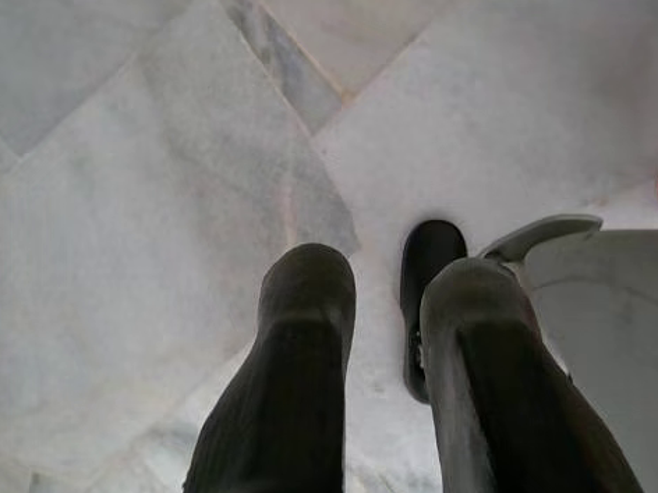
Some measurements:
From the camera, how far is point column 569, row 27 (cm)?
=> 59.3 centimeters
From the camera, how far is point column 439, row 382 (cm)?
=> 8.3 centimeters
From the camera, how far is point column 204, row 343 (cm)?
=> 64.9 centimeters
From the camera, how far is point column 444, row 316 (cm)?
=> 8.2 centimeters
From the camera, how far is point column 303, row 59 (cm)?
=> 62.1 centimeters
